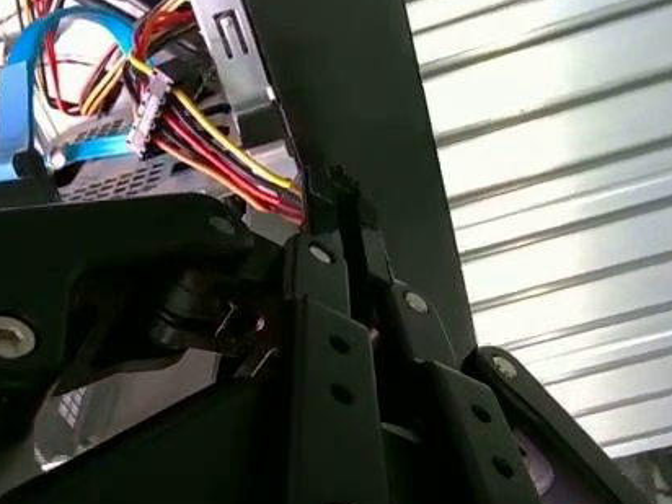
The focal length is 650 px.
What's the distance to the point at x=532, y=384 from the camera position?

12.1 cm

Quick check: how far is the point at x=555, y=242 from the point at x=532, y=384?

30.4 cm

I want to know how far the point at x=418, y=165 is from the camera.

17.7 cm

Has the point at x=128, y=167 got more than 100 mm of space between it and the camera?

yes

